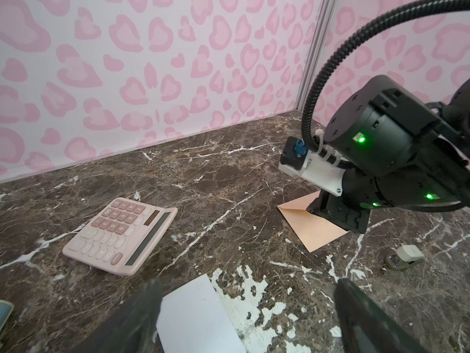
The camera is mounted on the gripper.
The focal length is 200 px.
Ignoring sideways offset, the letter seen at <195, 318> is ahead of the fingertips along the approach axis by 10.2 centimetres.
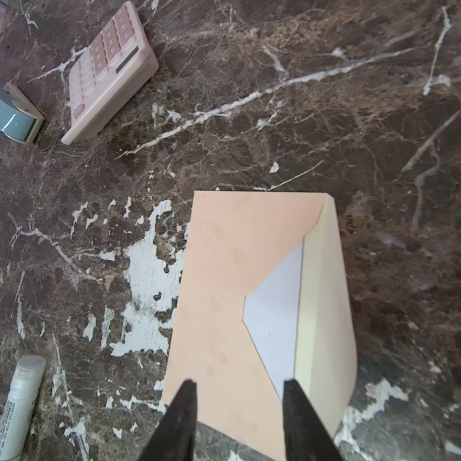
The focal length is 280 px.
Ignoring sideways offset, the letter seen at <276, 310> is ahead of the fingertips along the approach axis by 7.9 centimetres.
